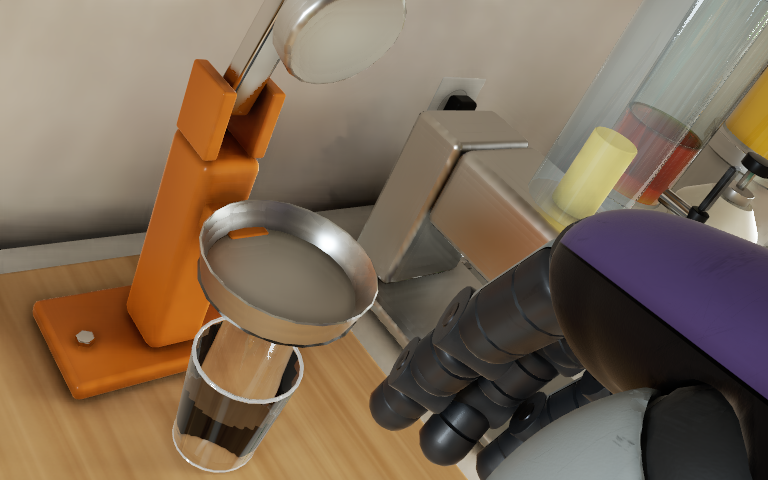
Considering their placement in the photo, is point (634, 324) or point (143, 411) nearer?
point (634, 324)

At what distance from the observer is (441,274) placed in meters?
0.843

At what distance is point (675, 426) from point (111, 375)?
0.468 meters

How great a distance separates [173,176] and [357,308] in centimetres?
15.4

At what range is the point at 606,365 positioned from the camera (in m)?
0.167

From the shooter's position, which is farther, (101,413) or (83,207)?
(83,207)

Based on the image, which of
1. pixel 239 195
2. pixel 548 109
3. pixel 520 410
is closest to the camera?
pixel 520 410

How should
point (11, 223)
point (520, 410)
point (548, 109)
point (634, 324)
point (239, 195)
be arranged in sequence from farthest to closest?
point (548, 109) > point (11, 223) > point (239, 195) > point (520, 410) > point (634, 324)

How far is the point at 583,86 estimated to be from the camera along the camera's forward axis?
108.5cm

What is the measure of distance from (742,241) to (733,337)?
0.039m

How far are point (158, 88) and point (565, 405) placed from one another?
467 millimetres

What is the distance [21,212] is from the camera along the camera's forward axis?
0.631m

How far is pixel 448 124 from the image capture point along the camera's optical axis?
0.706 m

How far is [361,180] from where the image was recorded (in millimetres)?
904

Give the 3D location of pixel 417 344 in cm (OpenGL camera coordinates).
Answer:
(1.5, -4.5, -31.4)

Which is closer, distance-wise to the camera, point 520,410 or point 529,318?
point 529,318

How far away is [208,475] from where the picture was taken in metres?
0.503

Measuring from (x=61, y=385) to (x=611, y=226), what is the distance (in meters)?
0.445

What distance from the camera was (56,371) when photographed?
519mm

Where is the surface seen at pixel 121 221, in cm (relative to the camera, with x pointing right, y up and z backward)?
(-25.7, 1.8, -70.8)

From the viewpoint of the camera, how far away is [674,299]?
0.143 m

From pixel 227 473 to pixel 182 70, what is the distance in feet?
1.121

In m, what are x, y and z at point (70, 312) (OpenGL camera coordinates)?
(-0.235, -0.054, -0.544)
